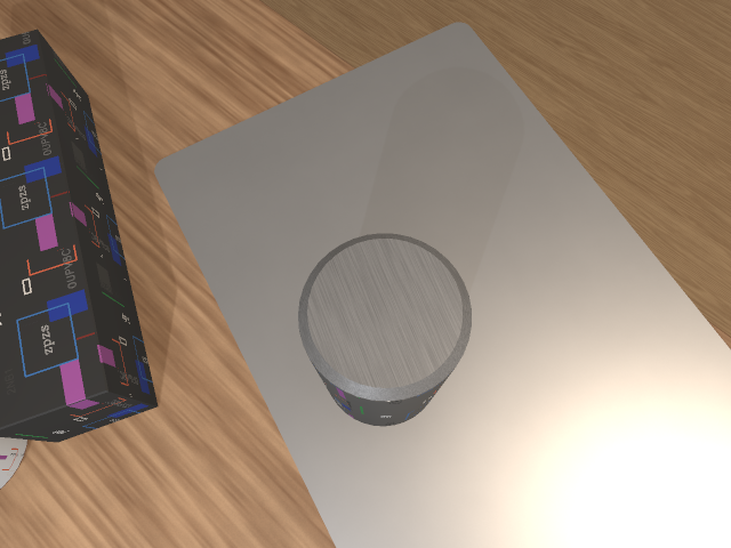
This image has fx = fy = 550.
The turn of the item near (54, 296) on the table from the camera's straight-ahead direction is 17 deg.
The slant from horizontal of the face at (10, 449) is 90 deg.
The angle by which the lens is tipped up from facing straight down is 20 deg.
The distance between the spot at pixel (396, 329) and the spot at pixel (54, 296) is 0.181 metres.
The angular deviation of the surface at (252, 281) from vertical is 90 deg.
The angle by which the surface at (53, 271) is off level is 0 deg.
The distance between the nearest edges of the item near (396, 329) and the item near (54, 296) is 0.097 metres.
